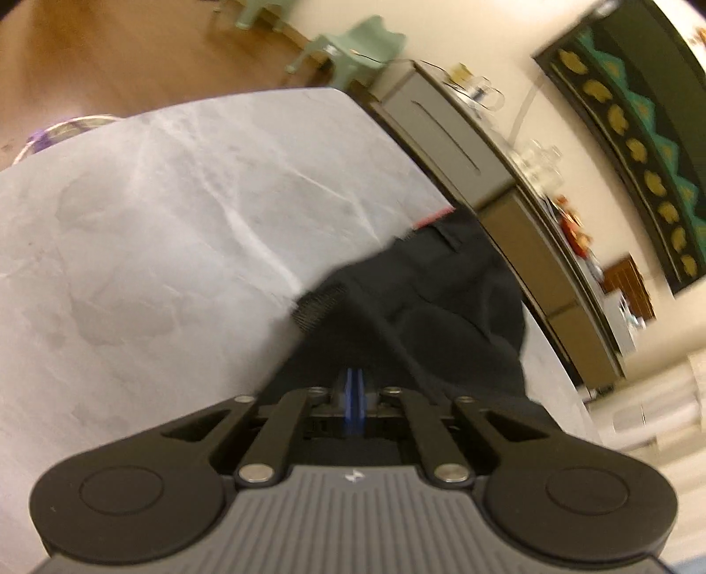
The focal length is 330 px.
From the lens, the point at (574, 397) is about 52.7cm away.
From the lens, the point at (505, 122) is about 134.9cm away.
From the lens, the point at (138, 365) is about 15.8cm away.
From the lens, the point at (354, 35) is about 132.5cm away.
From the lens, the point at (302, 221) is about 29.1cm away.
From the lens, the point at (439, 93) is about 115.3cm away.
